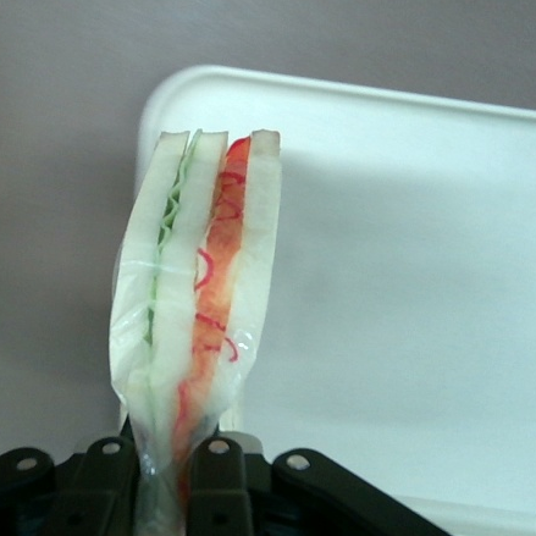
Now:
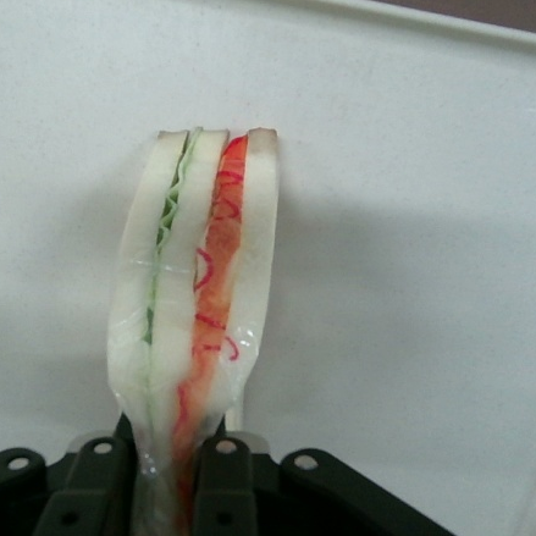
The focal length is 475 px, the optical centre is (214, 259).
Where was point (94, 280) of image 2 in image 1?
[379, 321]
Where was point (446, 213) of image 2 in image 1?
out of view
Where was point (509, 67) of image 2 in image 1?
out of view
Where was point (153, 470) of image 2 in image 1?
moved
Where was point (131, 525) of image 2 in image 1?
on the gripper
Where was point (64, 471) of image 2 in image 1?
on the gripper
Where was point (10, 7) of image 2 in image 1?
[347, 132]
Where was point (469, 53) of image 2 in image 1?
out of view
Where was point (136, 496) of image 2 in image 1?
on the gripper
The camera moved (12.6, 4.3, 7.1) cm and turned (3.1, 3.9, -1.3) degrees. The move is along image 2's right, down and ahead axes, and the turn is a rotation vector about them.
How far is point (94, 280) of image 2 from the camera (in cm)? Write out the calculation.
Match in image 1: (379, 321)
Lens distortion: small
Corrected for the turn = (379, 321) rotated by (-3.1, -3.9, 1.3) degrees = (343, 349)
Parallax in x = 343 - 94 = 249 px
Pixels from centre = 343 - 214 = 129 px
Depth = (focal length × move right - pixels from centre × move ahead) / parallax = (475 × 12.6 - 129 × 7.1) / 249 = (5985 - 915.9) / 249 = 5069.1 / 249 = 20.4 cm
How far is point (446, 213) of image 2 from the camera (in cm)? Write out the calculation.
Match in image 1: out of view, so can't triangulate
Estimated depth ≈ 19.3 cm
